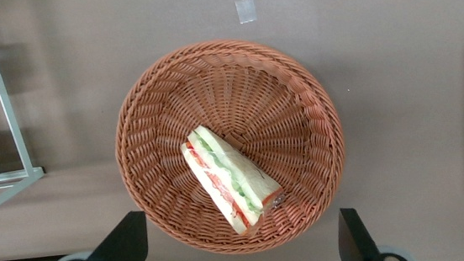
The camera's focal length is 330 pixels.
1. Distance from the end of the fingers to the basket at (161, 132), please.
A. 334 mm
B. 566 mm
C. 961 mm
A.
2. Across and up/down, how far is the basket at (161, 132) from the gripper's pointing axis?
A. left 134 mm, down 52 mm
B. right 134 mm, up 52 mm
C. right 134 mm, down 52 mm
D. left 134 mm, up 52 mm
A.
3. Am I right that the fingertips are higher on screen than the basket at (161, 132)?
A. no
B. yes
A.
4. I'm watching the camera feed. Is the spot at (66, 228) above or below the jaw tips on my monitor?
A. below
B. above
A.
